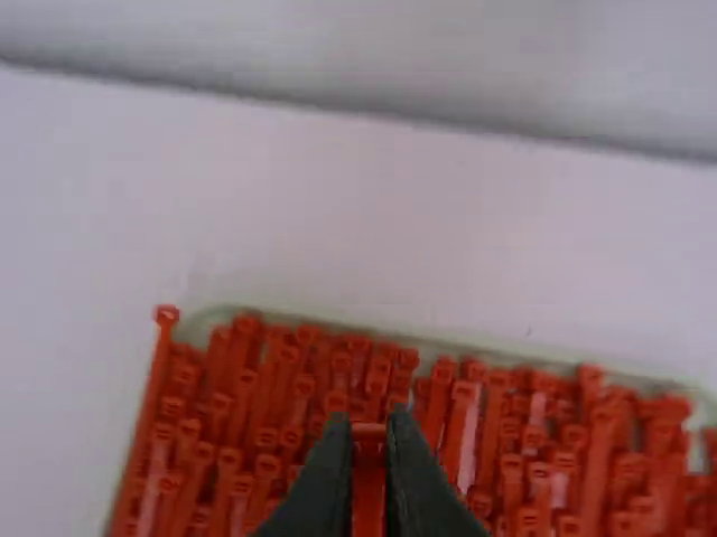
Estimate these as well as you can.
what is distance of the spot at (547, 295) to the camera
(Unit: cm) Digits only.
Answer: 21.6
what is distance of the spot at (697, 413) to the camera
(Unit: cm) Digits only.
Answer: 19.3
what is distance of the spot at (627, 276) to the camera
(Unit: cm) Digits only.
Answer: 21.9
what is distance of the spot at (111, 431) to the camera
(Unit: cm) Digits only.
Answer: 19.3
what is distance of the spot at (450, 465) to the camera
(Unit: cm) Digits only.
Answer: 17.9
